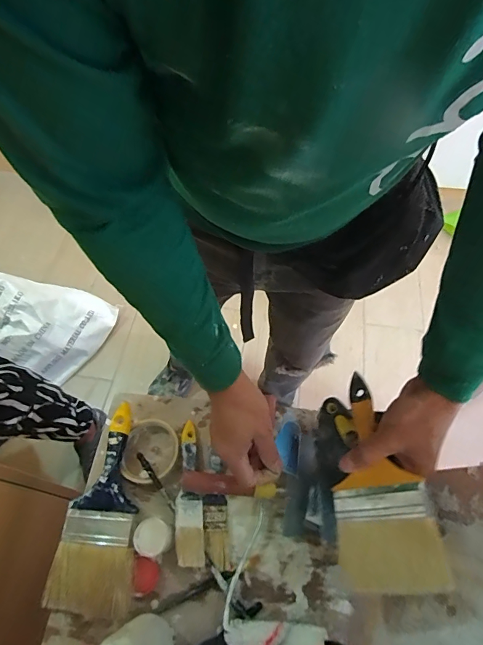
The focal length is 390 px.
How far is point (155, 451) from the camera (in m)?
0.55
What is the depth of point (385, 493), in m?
0.41
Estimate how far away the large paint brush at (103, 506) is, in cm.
51.3
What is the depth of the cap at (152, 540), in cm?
45.9
